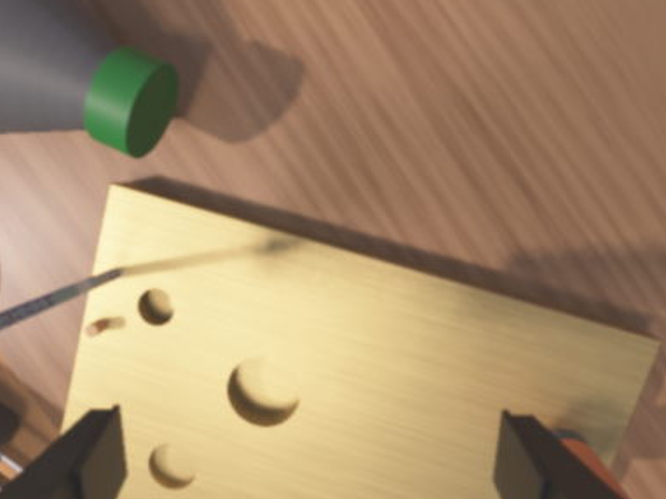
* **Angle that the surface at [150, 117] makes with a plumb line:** 0°
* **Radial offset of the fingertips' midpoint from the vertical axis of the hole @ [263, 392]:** 0.03 m
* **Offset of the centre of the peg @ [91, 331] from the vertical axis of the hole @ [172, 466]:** 0.06 m
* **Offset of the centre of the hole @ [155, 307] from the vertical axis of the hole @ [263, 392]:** 0.05 m
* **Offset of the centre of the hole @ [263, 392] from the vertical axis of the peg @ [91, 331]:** 0.06 m
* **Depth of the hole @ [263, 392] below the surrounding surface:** 0.01 m
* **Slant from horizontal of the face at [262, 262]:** 0°
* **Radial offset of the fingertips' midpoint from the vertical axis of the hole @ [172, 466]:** 0.08 m
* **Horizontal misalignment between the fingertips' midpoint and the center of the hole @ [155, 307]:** 0.06 m
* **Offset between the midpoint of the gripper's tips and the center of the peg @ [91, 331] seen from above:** 0.08 m
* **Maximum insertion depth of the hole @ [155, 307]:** 0.01 m
